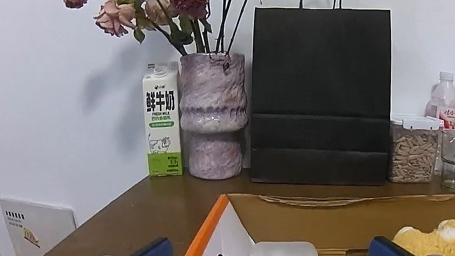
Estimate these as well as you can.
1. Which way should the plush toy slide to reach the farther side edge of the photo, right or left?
left
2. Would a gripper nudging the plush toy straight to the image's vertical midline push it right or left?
left
